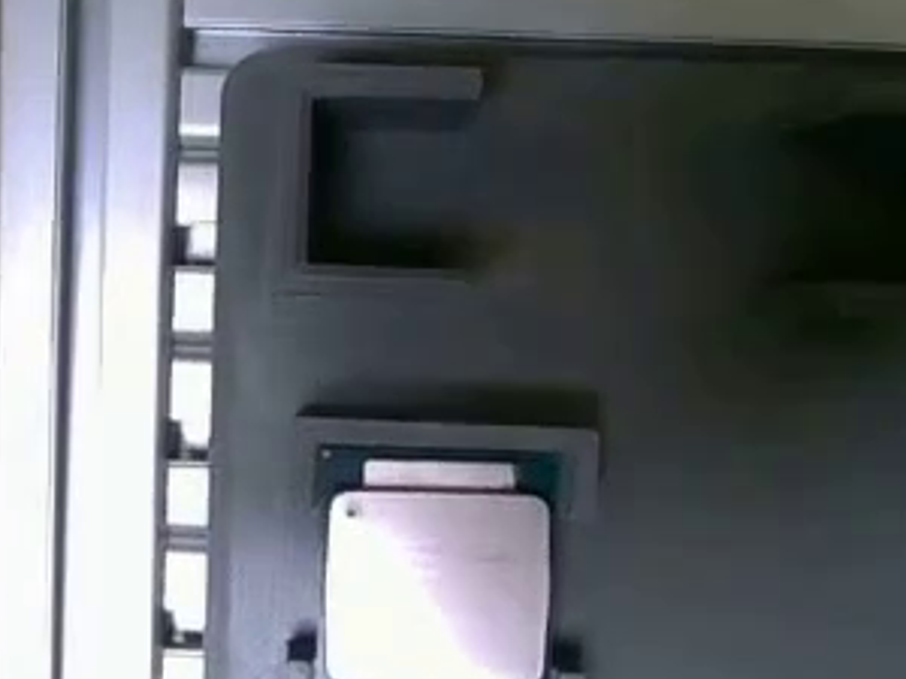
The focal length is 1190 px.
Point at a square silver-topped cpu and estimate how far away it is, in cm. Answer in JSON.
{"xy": [433, 574], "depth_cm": 22.0}
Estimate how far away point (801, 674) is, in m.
0.234
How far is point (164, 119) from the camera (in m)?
0.237
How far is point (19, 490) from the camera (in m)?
0.242
